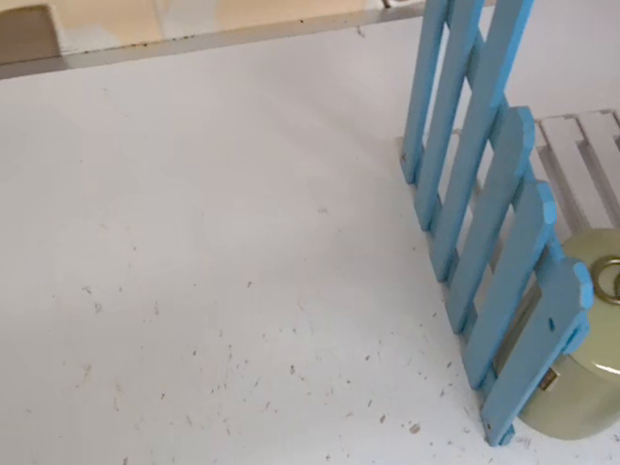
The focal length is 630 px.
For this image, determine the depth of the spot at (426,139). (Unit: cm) 42.2 cm.
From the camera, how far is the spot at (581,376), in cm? 27.6 cm.
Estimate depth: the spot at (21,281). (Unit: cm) 41.1 cm.
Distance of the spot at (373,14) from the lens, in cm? 56.9 cm.
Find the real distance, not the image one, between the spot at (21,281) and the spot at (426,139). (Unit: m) 0.273 m.
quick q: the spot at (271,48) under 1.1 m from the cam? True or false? True.
